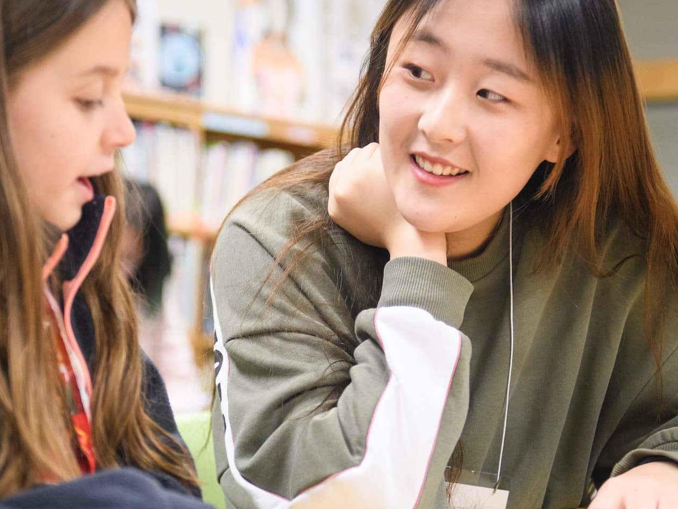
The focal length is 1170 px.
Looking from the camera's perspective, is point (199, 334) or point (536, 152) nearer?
point (536, 152)

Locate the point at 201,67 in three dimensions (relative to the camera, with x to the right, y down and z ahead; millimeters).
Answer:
(-497, -675, 4229)

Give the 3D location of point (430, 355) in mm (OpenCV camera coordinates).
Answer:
(90, 99, 1161)

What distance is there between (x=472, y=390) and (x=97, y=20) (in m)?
0.66

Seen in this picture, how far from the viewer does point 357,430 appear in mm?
1097

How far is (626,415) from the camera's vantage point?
4.77ft

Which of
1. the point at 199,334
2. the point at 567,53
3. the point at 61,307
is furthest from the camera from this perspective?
the point at 199,334

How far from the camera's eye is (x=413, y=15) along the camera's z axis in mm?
1319

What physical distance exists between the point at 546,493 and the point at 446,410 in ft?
1.12

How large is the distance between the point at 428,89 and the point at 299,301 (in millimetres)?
275

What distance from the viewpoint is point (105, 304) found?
3.67ft

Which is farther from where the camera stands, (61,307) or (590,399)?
(590,399)

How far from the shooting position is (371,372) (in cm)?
115

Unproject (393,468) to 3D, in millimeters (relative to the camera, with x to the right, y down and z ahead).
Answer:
(50, 197, 1085)

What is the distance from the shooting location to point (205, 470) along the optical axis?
5.10ft

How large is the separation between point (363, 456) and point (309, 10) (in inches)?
164

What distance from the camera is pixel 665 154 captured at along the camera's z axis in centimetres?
718

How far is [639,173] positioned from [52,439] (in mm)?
813

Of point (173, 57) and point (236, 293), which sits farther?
point (173, 57)

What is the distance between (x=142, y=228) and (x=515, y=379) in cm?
198

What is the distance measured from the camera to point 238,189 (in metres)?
4.18

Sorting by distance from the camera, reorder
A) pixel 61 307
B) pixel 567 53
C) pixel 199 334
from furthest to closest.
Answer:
pixel 199 334 > pixel 567 53 > pixel 61 307

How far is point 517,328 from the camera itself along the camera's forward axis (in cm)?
139
